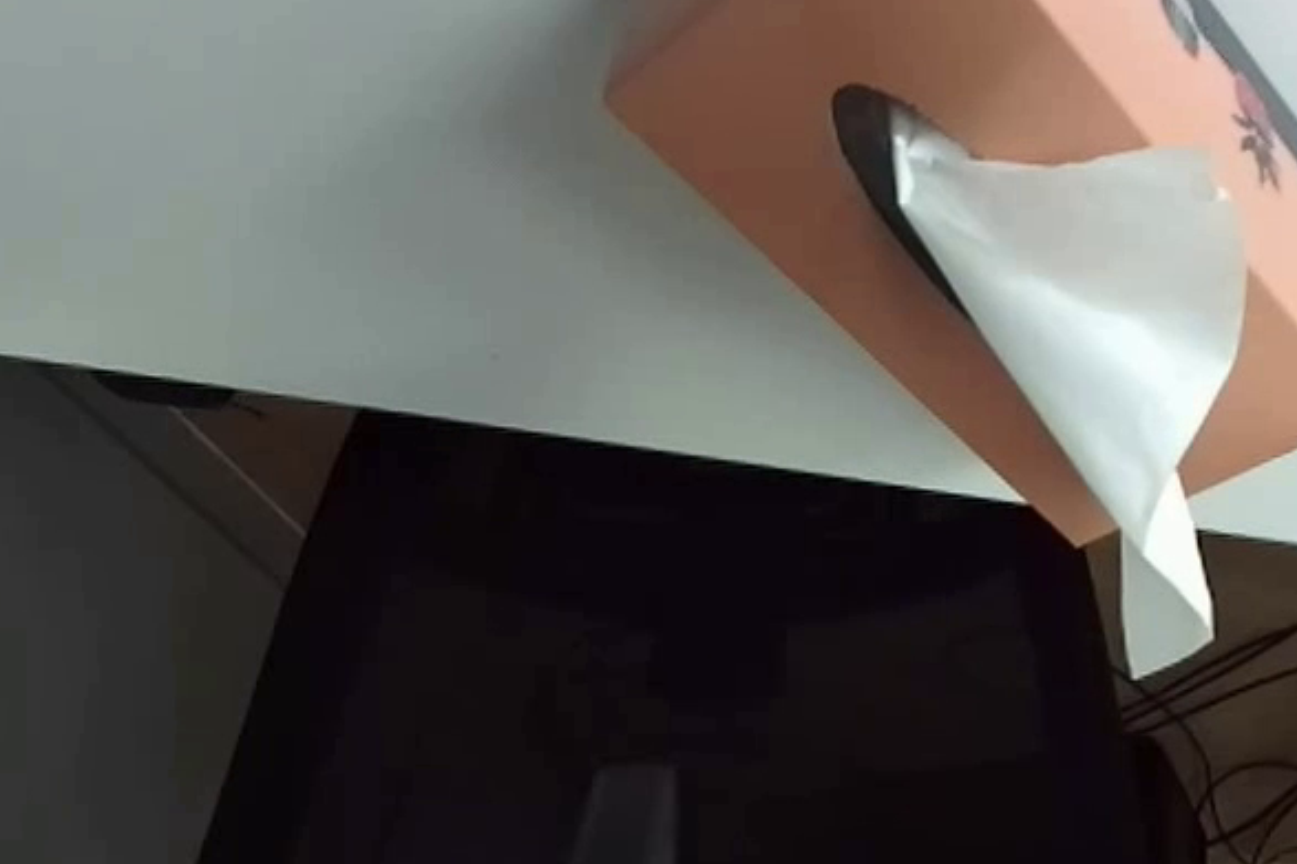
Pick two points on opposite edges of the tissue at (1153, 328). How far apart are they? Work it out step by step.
Real size ≈ 6.3 cm
Opposite edges: (1024, 393), (1245, 282)
Size in pixels = √((1245 − 1024)² + (393 − 282)²) = 247 px
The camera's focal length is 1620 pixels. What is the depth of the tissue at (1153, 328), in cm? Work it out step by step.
Distance from the camera = focal length × real size ÷ size in pixels = 1620 × 6.3 ÷ 247 = 41.3 cm
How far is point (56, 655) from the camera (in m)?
1.58
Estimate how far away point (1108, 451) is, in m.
0.42
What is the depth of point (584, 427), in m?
0.75
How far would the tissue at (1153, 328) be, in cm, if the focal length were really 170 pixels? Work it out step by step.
Distance from the camera = focal length × real size ÷ size in pixels = 170 × 6.3 ÷ 247 = 4.3 cm
